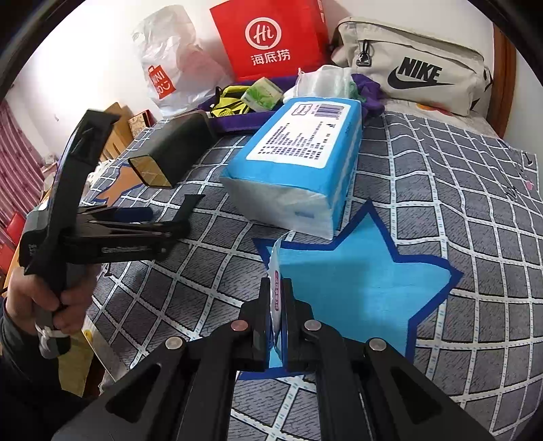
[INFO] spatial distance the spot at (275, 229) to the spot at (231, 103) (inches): 11.5
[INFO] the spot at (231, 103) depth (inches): 13.1
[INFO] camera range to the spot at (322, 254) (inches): 6.2
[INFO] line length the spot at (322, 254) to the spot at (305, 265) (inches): 0.6
